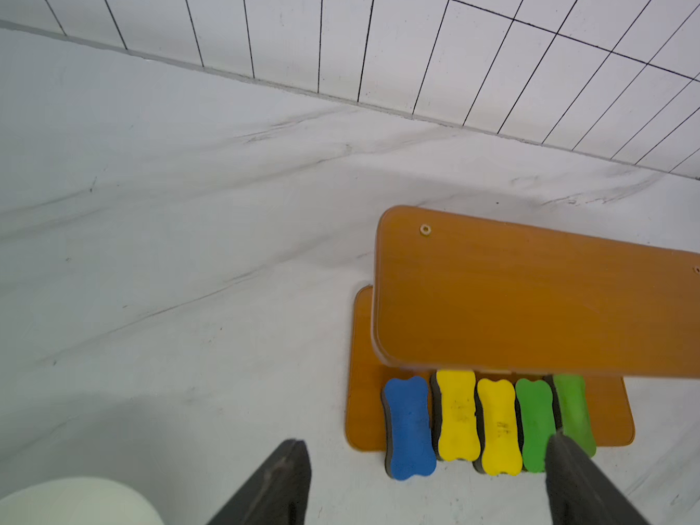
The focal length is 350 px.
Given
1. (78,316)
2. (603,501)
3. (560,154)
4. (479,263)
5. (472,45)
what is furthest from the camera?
(560,154)

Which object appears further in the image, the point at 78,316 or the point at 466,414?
the point at 78,316

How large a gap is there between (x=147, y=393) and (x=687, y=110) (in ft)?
2.36

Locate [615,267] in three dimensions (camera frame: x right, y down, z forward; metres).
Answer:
(0.193, 0.004, 0.224)

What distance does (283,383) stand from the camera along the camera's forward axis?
31.2cm

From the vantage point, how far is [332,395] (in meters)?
0.31

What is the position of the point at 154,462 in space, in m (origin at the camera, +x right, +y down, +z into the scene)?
(-0.134, 0.133, 0.285)

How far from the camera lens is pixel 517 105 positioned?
17.76 inches

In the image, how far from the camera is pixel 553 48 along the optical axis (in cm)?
37.9

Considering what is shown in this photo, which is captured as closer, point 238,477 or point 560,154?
point 238,477

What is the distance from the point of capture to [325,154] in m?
0.42

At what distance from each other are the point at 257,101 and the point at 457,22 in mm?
245

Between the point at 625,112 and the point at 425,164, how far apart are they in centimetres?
31.9

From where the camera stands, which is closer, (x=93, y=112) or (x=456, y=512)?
(x=456, y=512)

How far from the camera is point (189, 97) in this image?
423mm

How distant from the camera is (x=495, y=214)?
16.31 inches

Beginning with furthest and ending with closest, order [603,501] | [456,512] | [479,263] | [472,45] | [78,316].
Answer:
[472,45] > [78,316] > [456,512] > [479,263] > [603,501]

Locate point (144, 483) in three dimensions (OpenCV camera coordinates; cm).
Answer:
(-13.8, 14.3, 28.0)

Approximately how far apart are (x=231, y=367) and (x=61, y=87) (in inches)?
12.61

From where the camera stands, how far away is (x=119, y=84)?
41.6 centimetres

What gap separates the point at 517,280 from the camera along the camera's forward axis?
212 millimetres

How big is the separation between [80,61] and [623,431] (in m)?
0.67

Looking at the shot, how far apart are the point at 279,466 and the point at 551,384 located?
308 millimetres
